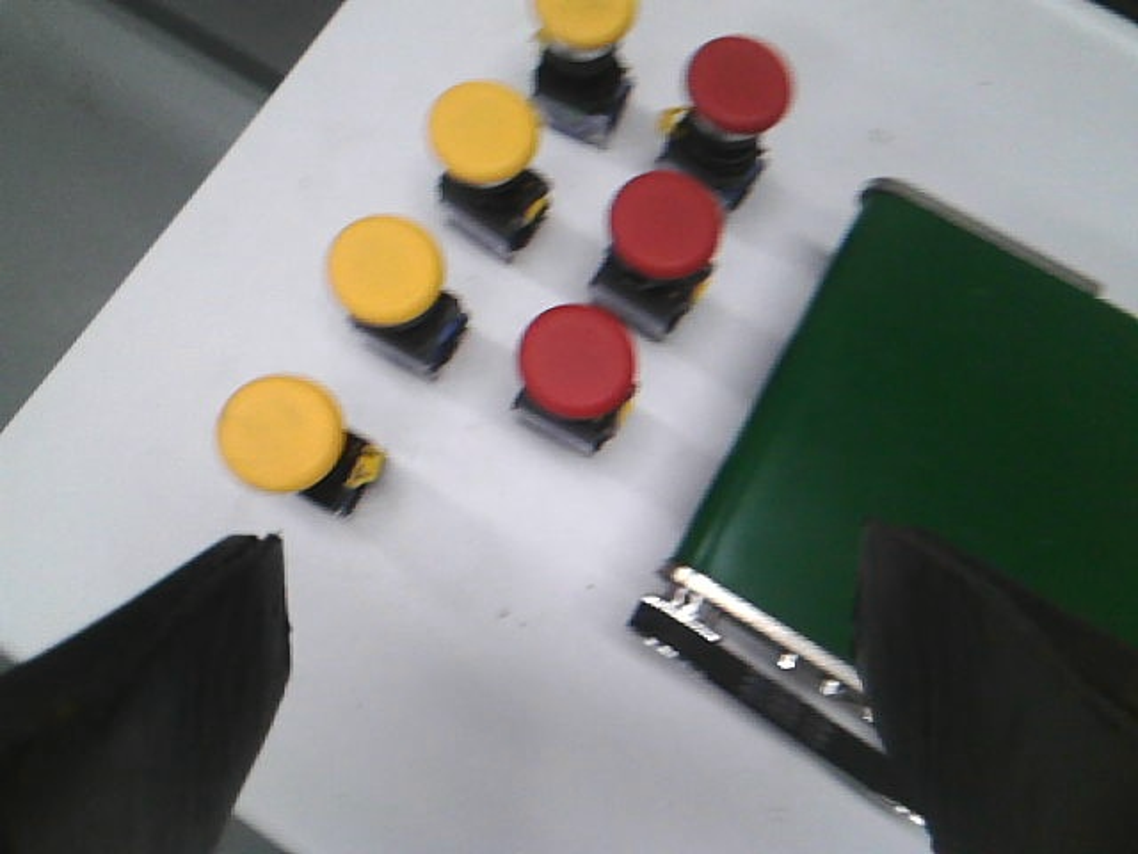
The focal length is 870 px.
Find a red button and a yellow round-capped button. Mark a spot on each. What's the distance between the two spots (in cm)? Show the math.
Red button: at (575, 354), depth ≈ 27.3 cm
Yellow round-capped button: at (484, 125), depth ≈ 29.2 cm
Offset across the image ≈ 8.3 cm
Depth offset = 29.2 − 27.3 = 1.9 cm
Total distance = √(offset across the image² + depth offset²) = √(8.3² + 1.9²) = 8.5 cm
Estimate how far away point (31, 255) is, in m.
1.182
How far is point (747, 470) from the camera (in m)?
0.272
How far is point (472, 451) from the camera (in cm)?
33.9
